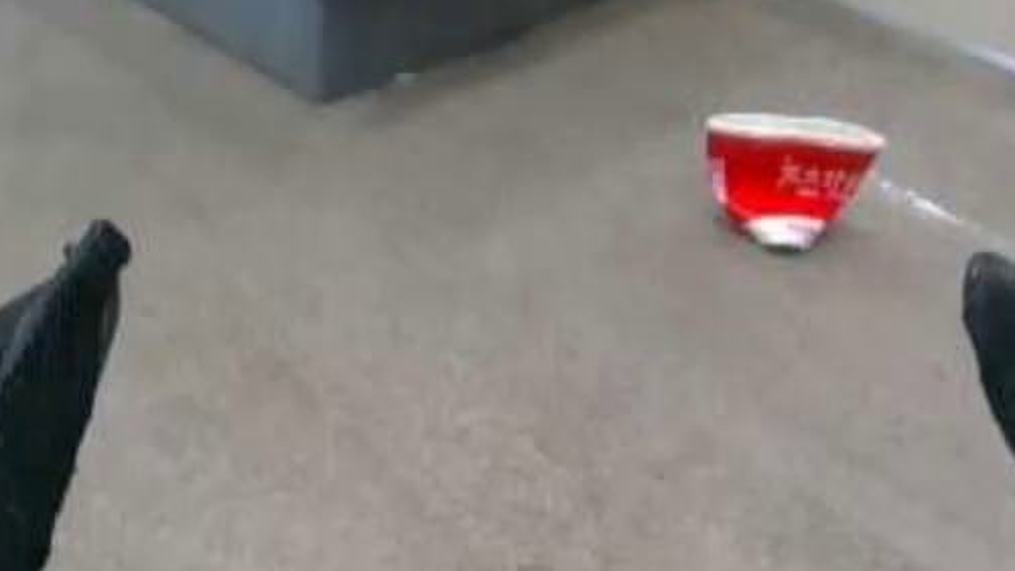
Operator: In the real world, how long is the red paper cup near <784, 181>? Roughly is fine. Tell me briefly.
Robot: around 13 centimetres
